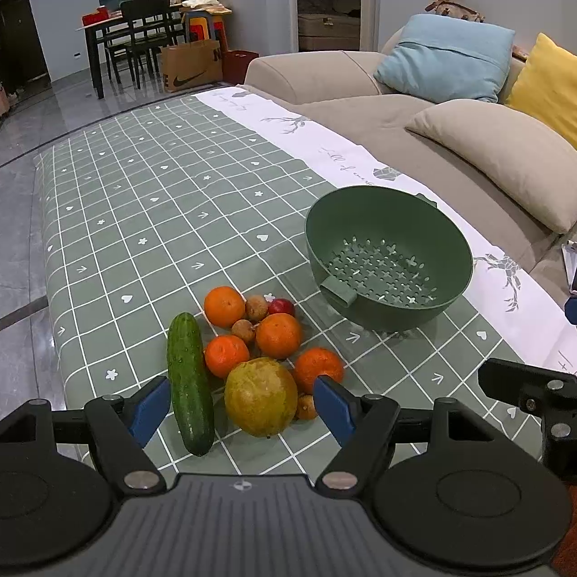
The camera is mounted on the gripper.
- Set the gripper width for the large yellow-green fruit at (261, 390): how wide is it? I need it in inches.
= 2.4
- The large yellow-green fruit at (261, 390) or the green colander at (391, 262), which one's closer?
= large yellow-green fruit
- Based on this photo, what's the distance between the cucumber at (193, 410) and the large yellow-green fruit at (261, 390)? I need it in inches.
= 2.5
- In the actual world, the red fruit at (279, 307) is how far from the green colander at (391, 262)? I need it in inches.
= 7.0
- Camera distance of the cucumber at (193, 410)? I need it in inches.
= 11.0
